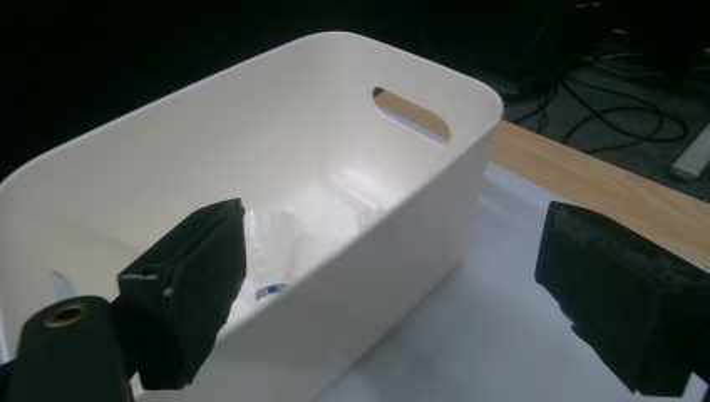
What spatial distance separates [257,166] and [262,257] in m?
0.086

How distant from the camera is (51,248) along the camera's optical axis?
0.220m

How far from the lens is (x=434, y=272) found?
25.8 centimetres

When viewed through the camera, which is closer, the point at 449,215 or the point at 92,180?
the point at 449,215

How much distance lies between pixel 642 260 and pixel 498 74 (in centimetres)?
157.2

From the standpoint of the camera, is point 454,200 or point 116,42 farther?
point 116,42

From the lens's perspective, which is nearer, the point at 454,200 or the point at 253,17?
the point at 454,200

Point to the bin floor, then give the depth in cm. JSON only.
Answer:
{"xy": [324, 220], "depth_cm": 34.9}

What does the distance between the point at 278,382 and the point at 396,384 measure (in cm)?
9.8

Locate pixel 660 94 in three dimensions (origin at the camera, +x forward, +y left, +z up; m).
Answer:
(1.402, -1.188, 0.410)

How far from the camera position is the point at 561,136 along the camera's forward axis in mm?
1320

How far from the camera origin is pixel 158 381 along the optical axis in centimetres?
6.6

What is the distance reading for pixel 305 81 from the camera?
0.312 meters

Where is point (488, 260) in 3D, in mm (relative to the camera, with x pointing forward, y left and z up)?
(303, -112, -50)

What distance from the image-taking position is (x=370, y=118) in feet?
1.046

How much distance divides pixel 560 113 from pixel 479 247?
134.7cm

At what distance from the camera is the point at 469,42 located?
1.302m

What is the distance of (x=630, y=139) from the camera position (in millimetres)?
1262
